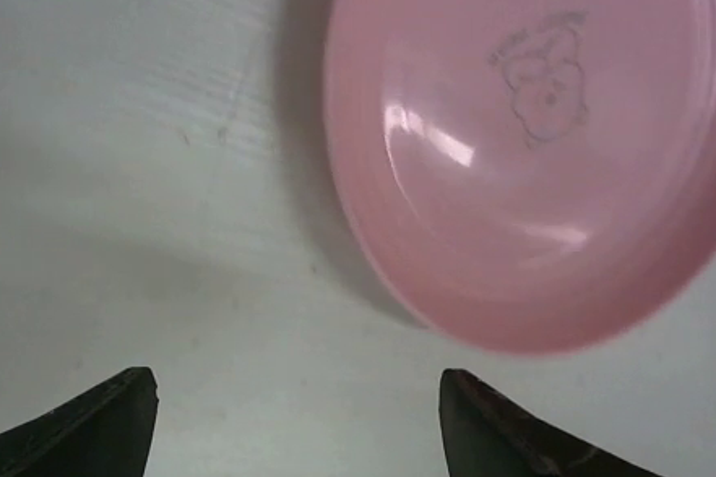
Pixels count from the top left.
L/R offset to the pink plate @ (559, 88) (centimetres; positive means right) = +9
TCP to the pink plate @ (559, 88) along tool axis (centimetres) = 13
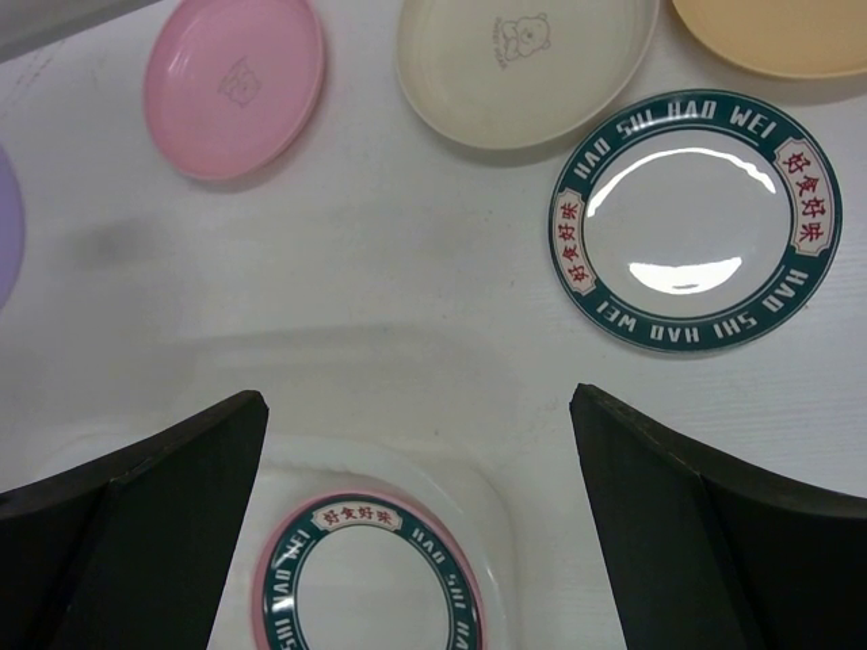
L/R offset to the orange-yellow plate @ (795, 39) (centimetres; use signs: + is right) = +25
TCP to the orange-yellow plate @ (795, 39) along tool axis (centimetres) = 29
